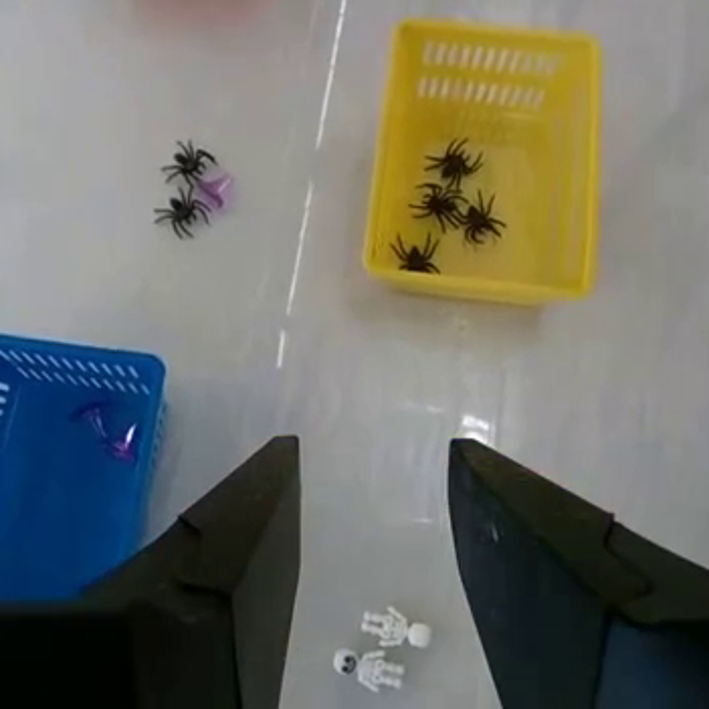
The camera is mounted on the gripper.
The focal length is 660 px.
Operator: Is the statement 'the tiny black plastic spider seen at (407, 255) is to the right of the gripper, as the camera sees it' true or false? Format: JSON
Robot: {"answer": "true"}
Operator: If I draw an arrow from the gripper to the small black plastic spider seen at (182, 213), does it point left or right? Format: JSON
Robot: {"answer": "left"}
